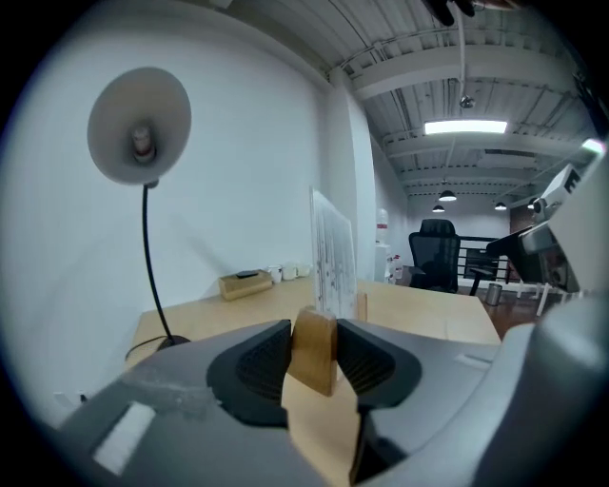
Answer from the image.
What depth would a depth sensor at the camera report for the spot at pixel <252, 250> in millimeters?
In this image, the depth of the spot at pixel <252, 250> is roughly 731mm.

Checking: how far is the spot at pixel <185, 243> from my camera right now in millimeters?
Measured from the camera, the spot at pixel <185, 243> is 491mm away.

I'd like to know which is nearer the camera: the spot at pixel <421, 169> or the spot at pixel <296, 182>.
Of the spot at pixel <421, 169> and the spot at pixel <296, 182>, the camera is closer to the spot at pixel <296, 182>.

Compare the depth of the spot at pixel <186, 151> and the spot at pixel <383, 147>. Which is farther?
Out of the spot at pixel <186, 151> and the spot at pixel <383, 147>, the one further from the camera is the spot at pixel <383, 147>.

Checking: how far is the spot at pixel <379, 156> from my camera right now in millimeters?
Looking through the camera, the spot at pixel <379, 156> is about 2279mm away.

